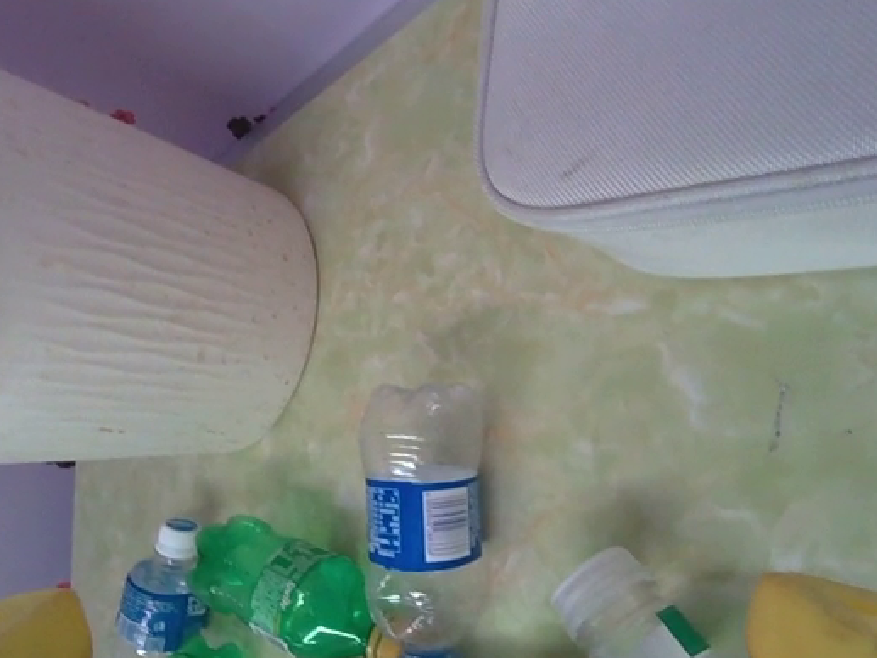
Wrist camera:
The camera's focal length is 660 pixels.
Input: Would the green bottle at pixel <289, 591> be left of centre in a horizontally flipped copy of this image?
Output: no
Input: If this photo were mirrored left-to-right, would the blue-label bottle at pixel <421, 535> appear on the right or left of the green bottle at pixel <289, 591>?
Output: left
